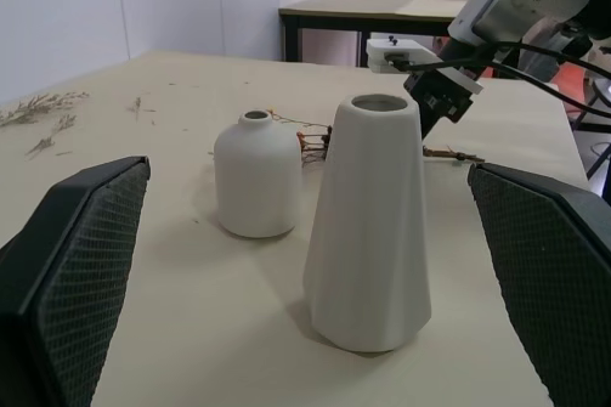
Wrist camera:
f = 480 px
### If the image were flipped only top to bottom, which side of the tall vase at pixel (x=365, y=271) would the shorter rounded white vase at pixel (x=259, y=150) be on, left or right?
left

### If I exchange the positions of the tall vase at pixel (x=365, y=271) and the shorter rounded white vase at pixel (x=259, y=150), which way does the tall vase at pixel (x=365, y=271) travel in this photo, right or left?
left

